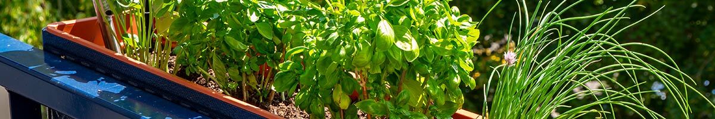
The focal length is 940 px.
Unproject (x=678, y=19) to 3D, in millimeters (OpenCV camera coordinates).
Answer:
(1026, -129, 3021)

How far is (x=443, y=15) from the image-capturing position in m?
1.14

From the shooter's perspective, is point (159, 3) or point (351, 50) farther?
point (159, 3)

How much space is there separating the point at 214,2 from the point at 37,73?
13.3 inches

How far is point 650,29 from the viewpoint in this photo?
3.07 m

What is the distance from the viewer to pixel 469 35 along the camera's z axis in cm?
117

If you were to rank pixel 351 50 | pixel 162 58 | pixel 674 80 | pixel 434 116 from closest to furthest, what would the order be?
pixel 351 50
pixel 434 116
pixel 162 58
pixel 674 80

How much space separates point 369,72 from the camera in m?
1.15

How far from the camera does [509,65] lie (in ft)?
3.97

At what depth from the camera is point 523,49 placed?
4.12 feet

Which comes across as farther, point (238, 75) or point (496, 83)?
point (496, 83)

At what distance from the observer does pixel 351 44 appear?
106cm

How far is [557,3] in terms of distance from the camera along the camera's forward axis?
10.2 feet

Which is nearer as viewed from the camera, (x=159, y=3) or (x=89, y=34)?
(x=159, y=3)

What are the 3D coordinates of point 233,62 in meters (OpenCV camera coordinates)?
(-0.18, 0.00, 1.36)

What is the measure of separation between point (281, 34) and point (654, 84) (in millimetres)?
2167

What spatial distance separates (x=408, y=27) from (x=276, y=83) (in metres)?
0.19

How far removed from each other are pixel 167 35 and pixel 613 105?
2.11m

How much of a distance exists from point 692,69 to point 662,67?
9cm

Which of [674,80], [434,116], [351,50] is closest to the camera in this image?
[351,50]

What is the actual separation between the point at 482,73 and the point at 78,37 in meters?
2.00

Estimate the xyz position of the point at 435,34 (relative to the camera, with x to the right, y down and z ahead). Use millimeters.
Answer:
(94, -31, 1147)

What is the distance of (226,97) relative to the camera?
49.5 inches
